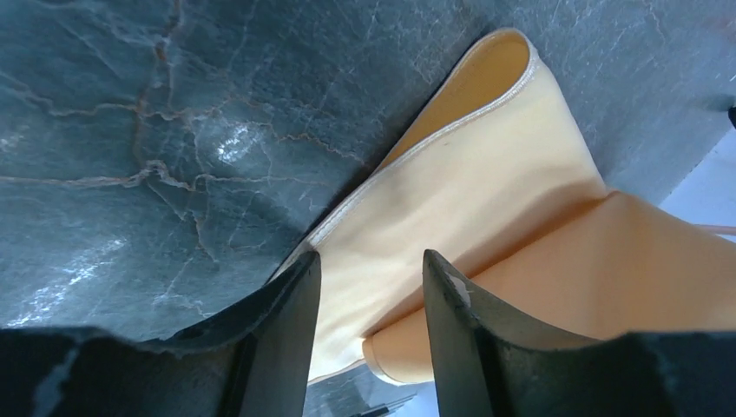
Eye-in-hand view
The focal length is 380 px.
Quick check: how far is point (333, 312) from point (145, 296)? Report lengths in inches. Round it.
Around 4 in, point to point.

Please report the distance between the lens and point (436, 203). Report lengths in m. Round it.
The depth is 0.17 m.

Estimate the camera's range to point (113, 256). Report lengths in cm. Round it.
I'd say 10 cm.

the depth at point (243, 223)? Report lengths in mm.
I'd say 115 mm.

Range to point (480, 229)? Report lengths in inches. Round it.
It's about 8 in away.

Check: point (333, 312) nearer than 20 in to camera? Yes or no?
yes

